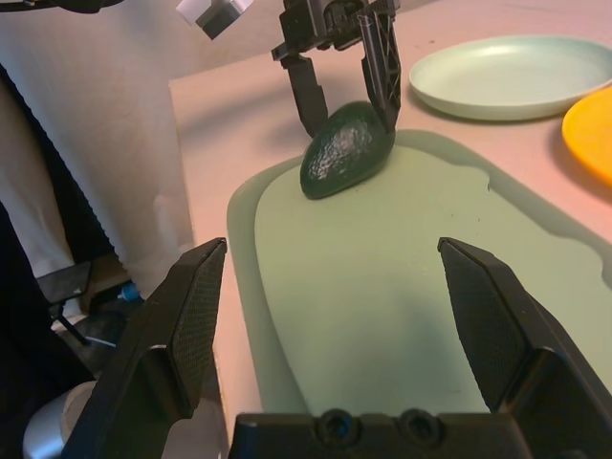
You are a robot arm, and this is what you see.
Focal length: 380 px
Let me know whether the point at <87, 93> is farther from the camera than 2 meters. nope
Guess how far the point at <474, 426> is from the lens. Answer in a sentence. The depth at the point at <474, 426> is 0.058 meters.
Distance of the point at <393, 211> from the lens? Answer in a sentence. Looking through the camera, the point at <393, 211> is about 0.285 meters away.
What's the distance from my viewpoint to the point at <351, 143>? Answer in a sentence. Seen from the camera, the point at <351, 143> lies at a depth of 0.298 meters.
